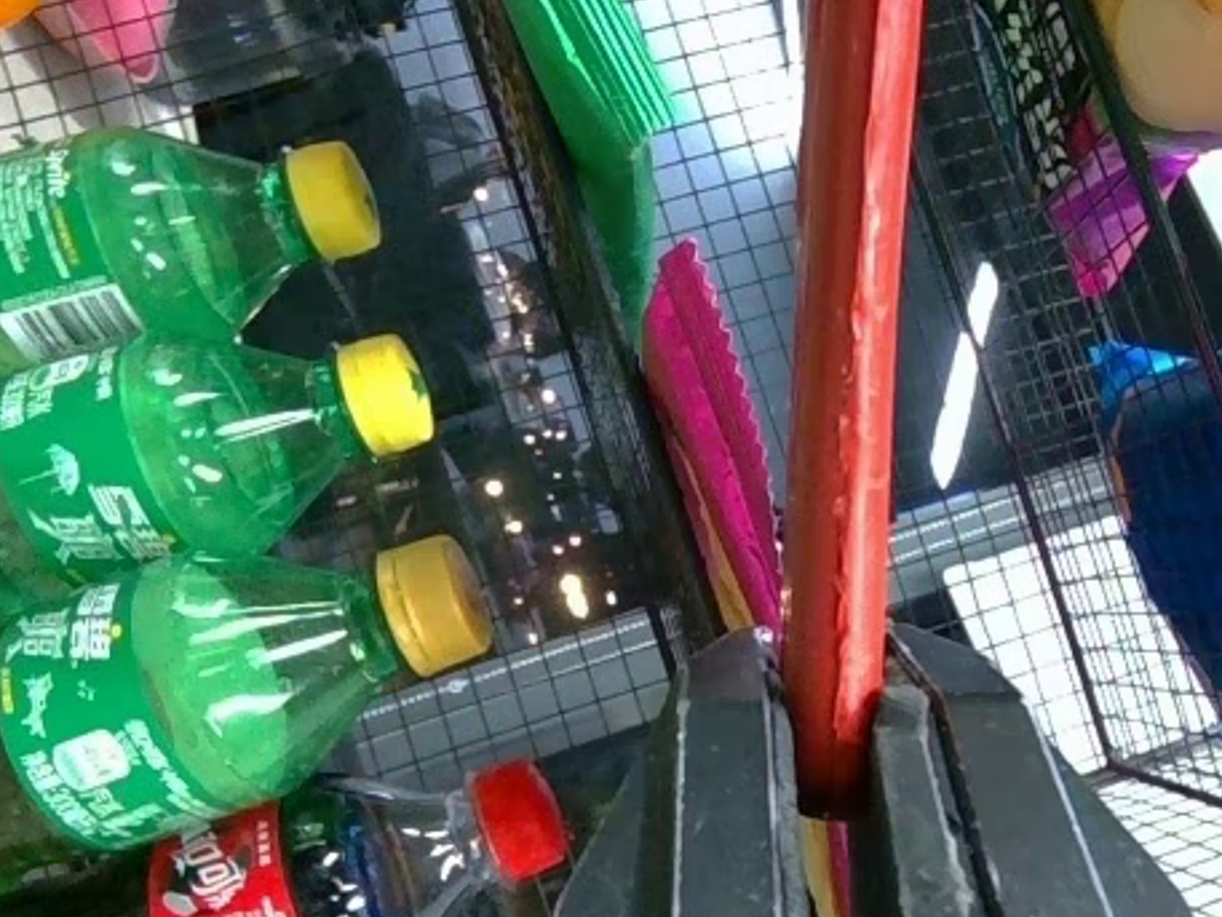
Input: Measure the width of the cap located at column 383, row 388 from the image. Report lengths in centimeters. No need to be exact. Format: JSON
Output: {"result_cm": 2}
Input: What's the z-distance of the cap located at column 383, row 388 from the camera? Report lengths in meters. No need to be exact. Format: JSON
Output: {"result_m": 0.27}
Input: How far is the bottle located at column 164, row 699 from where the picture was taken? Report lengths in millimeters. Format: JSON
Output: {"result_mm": 217}
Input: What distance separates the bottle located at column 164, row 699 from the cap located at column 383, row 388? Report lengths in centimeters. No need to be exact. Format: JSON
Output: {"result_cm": 9}
